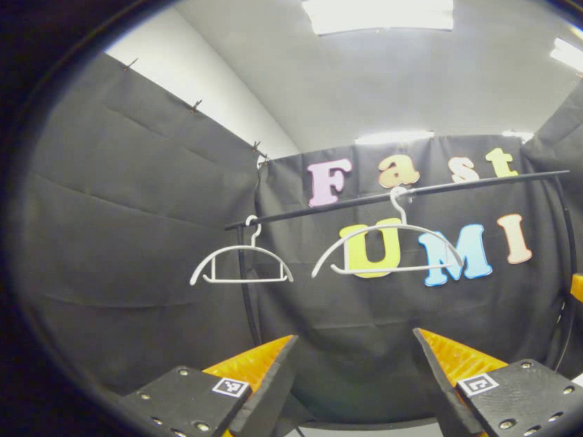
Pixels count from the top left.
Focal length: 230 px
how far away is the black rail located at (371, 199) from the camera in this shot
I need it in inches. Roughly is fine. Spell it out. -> Twenty inches
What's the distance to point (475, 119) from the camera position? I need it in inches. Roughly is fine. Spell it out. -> Seventy-eight inches
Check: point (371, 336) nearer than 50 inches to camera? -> Yes
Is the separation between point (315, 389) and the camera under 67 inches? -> Yes
